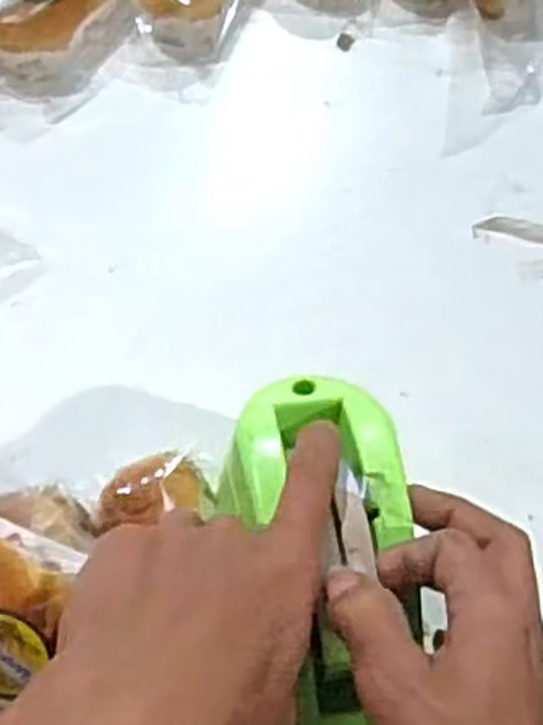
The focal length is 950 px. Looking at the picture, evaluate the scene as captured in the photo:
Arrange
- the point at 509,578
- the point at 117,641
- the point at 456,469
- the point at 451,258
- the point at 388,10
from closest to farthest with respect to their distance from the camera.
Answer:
the point at 117,641 → the point at 509,578 → the point at 456,469 → the point at 451,258 → the point at 388,10

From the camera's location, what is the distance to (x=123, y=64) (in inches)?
26.31

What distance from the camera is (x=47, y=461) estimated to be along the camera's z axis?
519 mm

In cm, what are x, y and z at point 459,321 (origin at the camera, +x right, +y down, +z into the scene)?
(11.3, -2.5, 58.6)

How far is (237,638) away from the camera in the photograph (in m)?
0.31

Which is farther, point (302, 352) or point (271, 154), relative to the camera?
point (271, 154)

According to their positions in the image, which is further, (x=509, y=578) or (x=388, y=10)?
(x=388, y=10)

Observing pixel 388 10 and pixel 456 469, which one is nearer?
pixel 456 469

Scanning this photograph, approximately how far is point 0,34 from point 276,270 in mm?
250

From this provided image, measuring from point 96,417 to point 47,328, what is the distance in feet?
0.21

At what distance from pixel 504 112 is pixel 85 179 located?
0.974 ft

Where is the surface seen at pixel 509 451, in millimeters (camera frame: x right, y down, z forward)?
(131, 49, 542)

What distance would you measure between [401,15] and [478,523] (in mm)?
465

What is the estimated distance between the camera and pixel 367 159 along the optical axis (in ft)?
2.10

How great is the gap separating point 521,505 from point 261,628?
244 millimetres

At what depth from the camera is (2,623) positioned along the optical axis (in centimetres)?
33.0

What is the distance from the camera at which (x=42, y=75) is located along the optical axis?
2.108 feet

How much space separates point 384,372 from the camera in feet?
1.86

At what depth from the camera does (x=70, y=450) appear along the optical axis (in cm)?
52.5

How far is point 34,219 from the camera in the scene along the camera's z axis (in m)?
0.59

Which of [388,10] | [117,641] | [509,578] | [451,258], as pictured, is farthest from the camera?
[388,10]

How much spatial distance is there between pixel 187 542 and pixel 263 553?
27 millimetres

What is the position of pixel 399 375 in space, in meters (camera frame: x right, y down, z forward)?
(0.074, 0.007, 0.565)
